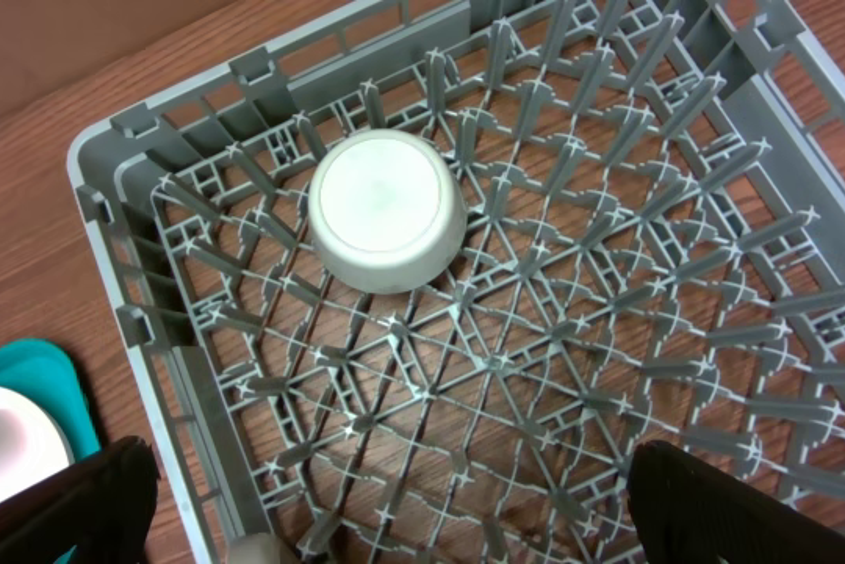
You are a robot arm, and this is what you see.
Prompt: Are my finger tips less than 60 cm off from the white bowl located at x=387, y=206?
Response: yes

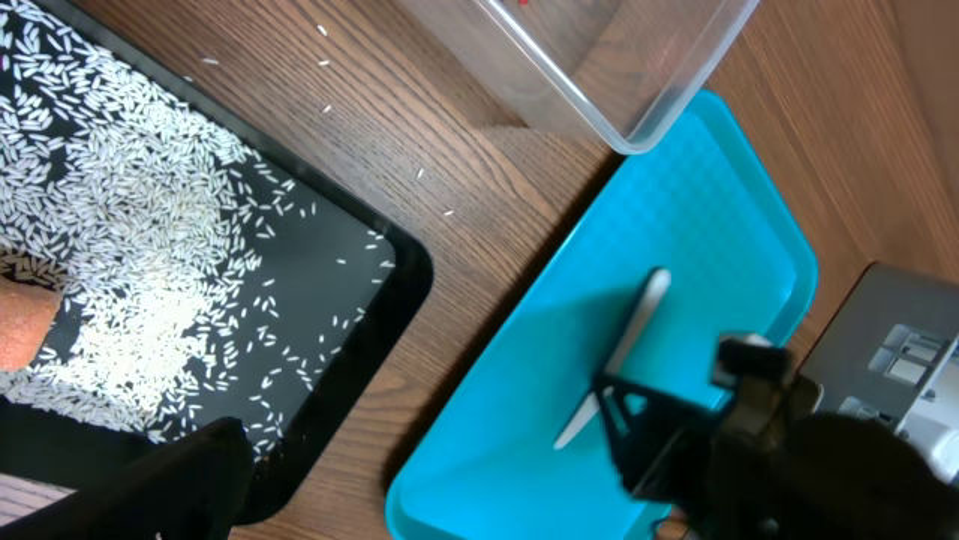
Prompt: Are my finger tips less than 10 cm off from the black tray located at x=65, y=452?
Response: no

